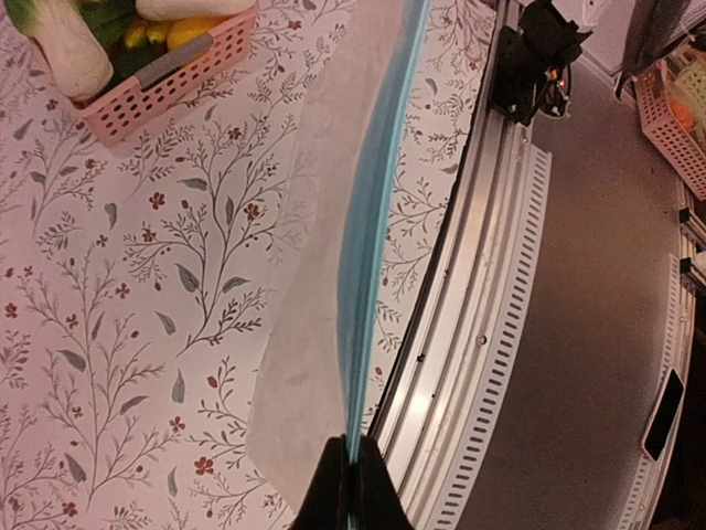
**Compute the depth of the food at (183,28) in camera coordinates. Tell me briefly.**
About 12.2 inches from the camera.

**What distance separates the slotted metal rail at (474,331) from the camera? Tell me briefly.**
Estimated at 15.1 inches.

**Which of the bok choy at (64,51) and the pink basket at (166,83) is at the front, depth-wise? Tell me briefly.**
That's the bok choy.

